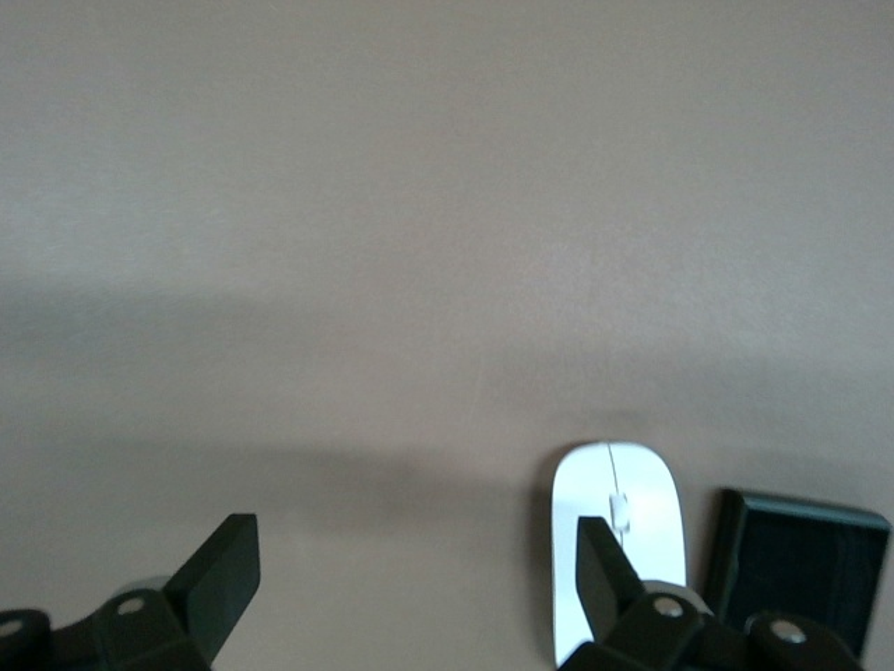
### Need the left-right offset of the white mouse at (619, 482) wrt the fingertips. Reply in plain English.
Approximately 8.0 centimeters to the right.

